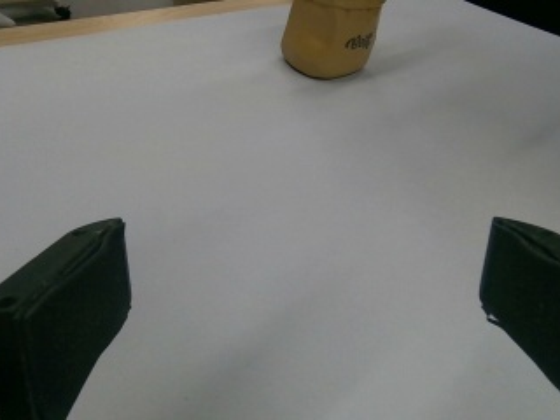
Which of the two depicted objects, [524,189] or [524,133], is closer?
[524,189]

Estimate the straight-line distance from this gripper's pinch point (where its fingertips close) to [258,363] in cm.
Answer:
6.9

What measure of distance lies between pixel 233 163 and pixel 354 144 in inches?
3.59

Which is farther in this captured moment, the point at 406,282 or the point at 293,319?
the point at 406,282

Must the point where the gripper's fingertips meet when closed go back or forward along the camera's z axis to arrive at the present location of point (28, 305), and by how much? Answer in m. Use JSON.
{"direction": "back", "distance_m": 0.057}

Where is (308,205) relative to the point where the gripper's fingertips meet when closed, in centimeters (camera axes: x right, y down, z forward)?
(1.2, -1.0, 11.0)

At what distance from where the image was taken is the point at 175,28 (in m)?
0.38

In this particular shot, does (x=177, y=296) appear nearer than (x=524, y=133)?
Yes

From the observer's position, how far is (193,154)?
24.3cm

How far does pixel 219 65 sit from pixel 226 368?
26.9 centimetres

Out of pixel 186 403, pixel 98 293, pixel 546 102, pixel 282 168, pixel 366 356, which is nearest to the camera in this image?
pixel 98 293

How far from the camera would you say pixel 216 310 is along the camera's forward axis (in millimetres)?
167

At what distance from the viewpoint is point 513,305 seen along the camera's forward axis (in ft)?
0.27

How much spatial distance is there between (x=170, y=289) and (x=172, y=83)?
196 mm

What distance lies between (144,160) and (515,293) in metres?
0.21

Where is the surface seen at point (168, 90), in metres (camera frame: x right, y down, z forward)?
(-0.088, -0.095, 0.296)

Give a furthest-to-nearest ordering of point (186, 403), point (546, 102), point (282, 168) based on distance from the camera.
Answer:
point (546, 102) → point (282, 168) → point (186, 403)

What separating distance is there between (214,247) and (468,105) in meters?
0.27

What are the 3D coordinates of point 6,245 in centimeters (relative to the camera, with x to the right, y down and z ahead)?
(-13.1, 1.7, 17.5)

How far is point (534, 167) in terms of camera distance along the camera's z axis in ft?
0.93

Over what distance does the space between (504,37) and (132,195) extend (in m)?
0.50

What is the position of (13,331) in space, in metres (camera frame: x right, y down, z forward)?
(-0.040, 0.018, 0.055)

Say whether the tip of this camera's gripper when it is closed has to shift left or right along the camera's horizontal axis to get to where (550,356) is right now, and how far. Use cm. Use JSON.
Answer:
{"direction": "right", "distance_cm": 4.7}

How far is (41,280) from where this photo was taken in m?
0.06

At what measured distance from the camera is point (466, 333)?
6.95 inches

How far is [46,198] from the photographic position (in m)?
0.20

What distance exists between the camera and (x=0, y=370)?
5.6 centimetres
